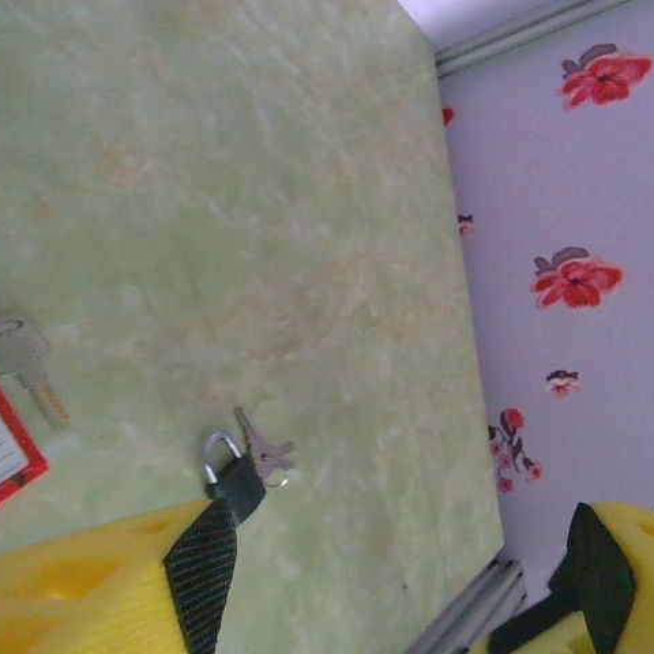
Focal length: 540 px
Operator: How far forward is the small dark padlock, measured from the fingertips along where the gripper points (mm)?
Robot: approximately 148mm
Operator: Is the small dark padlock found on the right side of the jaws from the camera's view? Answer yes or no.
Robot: no
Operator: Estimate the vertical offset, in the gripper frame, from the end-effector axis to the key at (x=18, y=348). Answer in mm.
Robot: 43mm down
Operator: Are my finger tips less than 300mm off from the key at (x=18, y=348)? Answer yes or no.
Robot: yes
